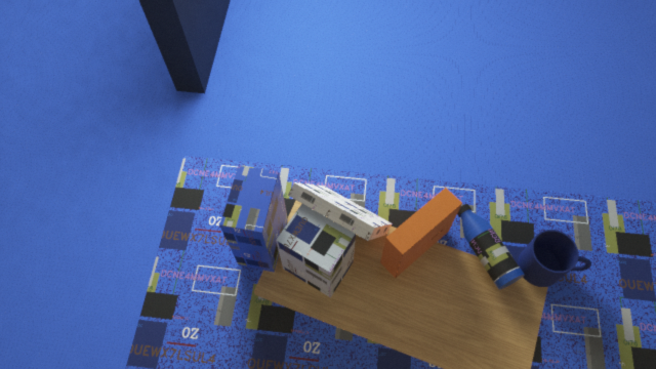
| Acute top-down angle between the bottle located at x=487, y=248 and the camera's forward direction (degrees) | 25 |
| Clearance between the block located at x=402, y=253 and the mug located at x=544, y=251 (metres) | 0.147 |
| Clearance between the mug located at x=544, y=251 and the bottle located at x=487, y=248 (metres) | 0.010 |
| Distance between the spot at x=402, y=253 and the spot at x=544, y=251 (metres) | 0.339 |
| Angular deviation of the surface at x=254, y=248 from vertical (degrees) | 0 |
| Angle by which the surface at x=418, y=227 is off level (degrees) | 0 |
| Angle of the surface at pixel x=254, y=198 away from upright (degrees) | 90 |
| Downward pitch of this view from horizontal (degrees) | 63 |
